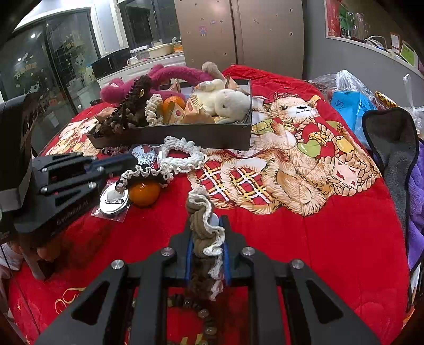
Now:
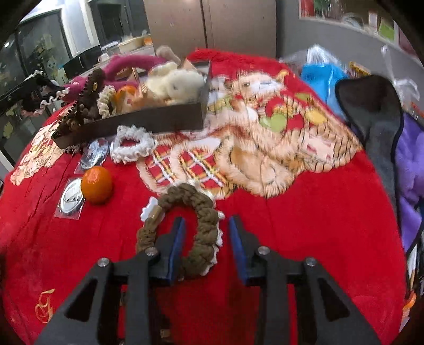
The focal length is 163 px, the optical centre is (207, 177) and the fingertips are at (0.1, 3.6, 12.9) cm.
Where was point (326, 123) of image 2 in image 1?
[353, 150]
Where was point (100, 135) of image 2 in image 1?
[144, 141]
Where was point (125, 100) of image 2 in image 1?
[173, 111]
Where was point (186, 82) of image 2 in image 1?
[235, 102]
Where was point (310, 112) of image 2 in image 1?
[340, 140]
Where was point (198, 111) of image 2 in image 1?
[247, 132]
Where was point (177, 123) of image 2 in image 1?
[225, 141]
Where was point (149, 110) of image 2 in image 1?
[200, 125]
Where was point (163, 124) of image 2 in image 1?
[211, 140]
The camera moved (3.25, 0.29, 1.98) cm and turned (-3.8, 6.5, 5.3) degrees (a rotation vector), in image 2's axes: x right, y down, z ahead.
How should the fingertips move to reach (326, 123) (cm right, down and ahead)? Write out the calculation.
Same point in image 1: (353, 150)
Lens distortion: too large to triangulate
Depth by eye ≈ 16.5 cm
Right of the camera ≈ 15.8 cm
Down from the camera ≈ -7.2 cm
From the fingertips = (right, down, depth) - fingertips = (15.8, -7.2, 16.5) - (0.1, 3.6, 12.9) = (15.7, -10.8, 3.6) cm
Between the fingers? no
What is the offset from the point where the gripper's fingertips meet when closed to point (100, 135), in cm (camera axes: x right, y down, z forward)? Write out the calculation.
Same point in image 1: (144, 141)
Lens distortion: too large to triangulate
Depth by eye ≈ 20.5 cm
Right of the camera ≈ -16.4 cm
Down from the camera ≈ -6.4 cm
From the fingertips = (right, down, depth) - fingertips = (-16.4, -6.4, 20.5) - (0.1, 3.6, 12.9) = (-16.5, -10.0, 7.6) cm
Between the fingers? no
